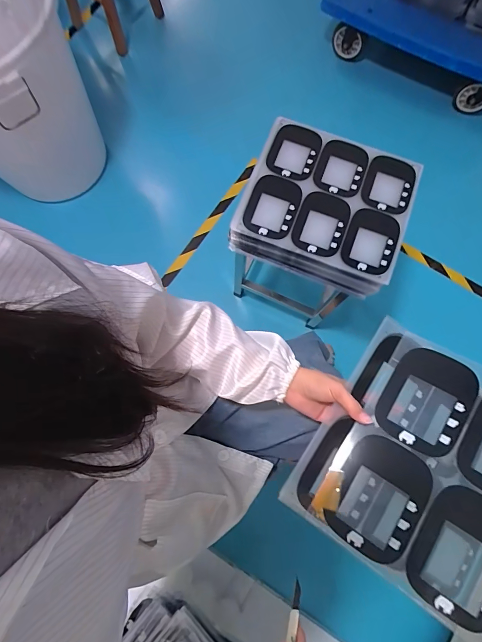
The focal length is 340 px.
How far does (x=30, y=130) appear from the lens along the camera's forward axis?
1.044 metres

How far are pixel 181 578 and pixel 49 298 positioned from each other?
43.52 inches

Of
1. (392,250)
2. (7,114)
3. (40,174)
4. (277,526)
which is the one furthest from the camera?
(40,174)

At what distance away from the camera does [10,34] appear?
36.34 inches

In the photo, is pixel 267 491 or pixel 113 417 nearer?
pixel 113 417

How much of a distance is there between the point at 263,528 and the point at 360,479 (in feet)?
2.395

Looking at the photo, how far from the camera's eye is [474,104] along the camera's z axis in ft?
4.487

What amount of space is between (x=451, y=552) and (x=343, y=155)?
2.299 feet

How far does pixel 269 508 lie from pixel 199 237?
0.950 m

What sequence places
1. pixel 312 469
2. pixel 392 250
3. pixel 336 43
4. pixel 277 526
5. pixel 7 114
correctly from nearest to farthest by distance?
1. pixel 312 469
2. pixel 392 250
3. pixel 7 114
4. pixel 277 526
5. pixel 336 43

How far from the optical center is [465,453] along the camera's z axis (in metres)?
0.401

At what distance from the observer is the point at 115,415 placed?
0.845 ft

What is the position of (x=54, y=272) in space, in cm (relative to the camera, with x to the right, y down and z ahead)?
(-13.6, -3.5, 24.5)

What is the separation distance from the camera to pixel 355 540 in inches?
15.33

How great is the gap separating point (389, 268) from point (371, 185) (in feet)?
0.583

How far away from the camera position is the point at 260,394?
1.464ft

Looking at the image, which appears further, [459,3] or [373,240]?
[459,3]

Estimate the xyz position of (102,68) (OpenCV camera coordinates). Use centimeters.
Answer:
(-61.8, -112.7, 150.2)

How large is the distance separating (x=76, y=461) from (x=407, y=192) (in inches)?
28.68

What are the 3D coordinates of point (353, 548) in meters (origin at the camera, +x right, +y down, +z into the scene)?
(0.130, 0.264, 0.390)

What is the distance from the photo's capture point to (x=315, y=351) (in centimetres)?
75.7

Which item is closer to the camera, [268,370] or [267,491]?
[268,370]

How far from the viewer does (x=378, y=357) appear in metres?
0.459
